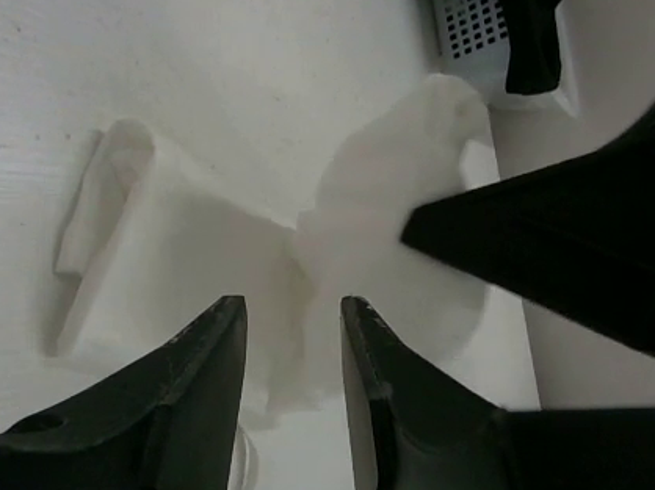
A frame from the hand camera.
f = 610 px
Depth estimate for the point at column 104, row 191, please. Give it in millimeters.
256
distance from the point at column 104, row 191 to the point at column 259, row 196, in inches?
4.3
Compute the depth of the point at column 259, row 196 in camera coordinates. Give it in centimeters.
34.8
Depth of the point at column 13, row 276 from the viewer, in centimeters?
21.5
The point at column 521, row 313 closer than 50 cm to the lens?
no
